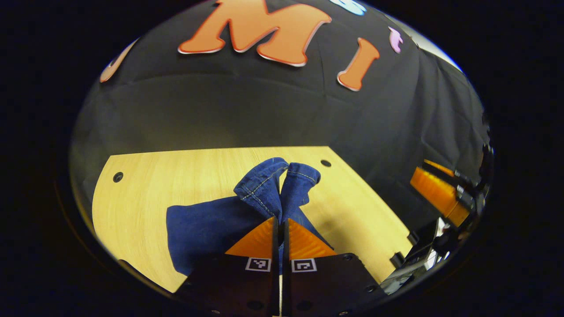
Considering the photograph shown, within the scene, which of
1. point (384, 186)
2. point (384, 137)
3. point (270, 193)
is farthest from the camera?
point (384, 186)

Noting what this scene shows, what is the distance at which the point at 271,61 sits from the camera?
294 mm

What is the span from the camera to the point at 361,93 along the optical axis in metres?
0.48

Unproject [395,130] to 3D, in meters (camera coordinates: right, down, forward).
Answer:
(0.641, -0.199, 0.587)

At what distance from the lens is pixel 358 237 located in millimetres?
337

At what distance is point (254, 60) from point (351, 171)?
0.64 meters

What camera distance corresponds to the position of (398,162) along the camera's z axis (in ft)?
2.41

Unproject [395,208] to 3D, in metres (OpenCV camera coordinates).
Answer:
(0.913, 0.429, 0.797)

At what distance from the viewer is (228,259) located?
0.199ft

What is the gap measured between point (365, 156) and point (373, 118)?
0.874 feet

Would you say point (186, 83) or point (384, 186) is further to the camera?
point (384, 186)

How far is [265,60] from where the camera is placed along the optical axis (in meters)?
0.29

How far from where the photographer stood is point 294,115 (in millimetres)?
498

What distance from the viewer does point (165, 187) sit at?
287 mm

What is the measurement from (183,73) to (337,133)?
2.253 feet

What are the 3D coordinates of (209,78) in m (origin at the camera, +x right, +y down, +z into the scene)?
(-0.193, -0.249, 0.277)

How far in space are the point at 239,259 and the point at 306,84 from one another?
501 millimetres

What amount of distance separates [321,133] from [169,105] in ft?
2.08

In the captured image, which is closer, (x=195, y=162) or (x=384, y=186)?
(x=195, y=162)

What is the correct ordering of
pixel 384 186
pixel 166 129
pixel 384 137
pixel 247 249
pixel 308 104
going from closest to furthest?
pixel 247 249 < pixel 166 129 < pixel 308 104 < pixel 384 137 < pixel 384 186

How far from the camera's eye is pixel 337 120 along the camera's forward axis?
0.60 metres

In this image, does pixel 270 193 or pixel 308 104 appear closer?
pixel 270 193

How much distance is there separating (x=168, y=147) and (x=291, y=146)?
1.715 feet
